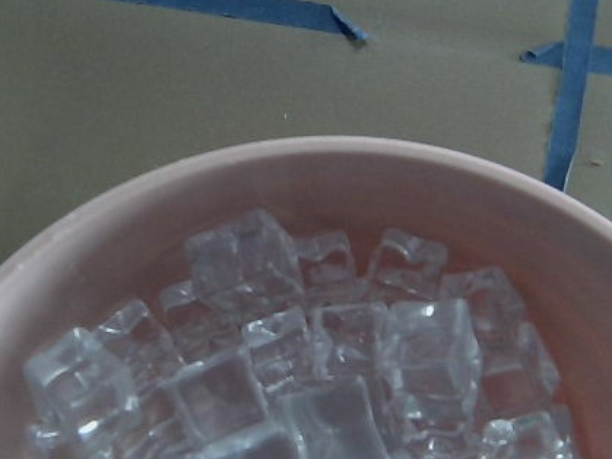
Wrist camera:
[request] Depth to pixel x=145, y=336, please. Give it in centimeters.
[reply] 18.5 centimeters.
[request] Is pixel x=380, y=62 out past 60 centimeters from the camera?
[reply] No.
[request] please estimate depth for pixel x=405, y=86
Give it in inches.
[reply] 9.8 inches.
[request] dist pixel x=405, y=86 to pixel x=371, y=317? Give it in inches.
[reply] 4.0 inches.
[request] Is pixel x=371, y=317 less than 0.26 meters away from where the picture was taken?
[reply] Yes.
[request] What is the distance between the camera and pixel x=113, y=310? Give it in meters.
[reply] 0.184 meters.
